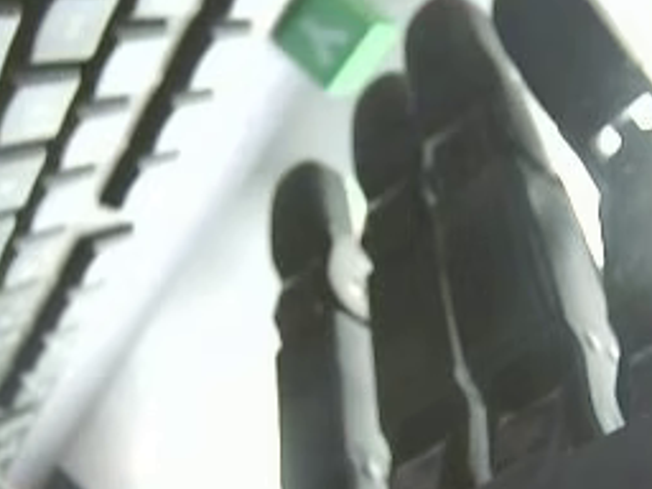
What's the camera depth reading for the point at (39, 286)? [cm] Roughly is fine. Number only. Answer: 22
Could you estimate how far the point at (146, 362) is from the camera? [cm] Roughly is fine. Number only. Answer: 48
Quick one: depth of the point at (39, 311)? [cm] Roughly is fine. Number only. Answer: 23
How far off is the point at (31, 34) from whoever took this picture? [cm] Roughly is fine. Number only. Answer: 15
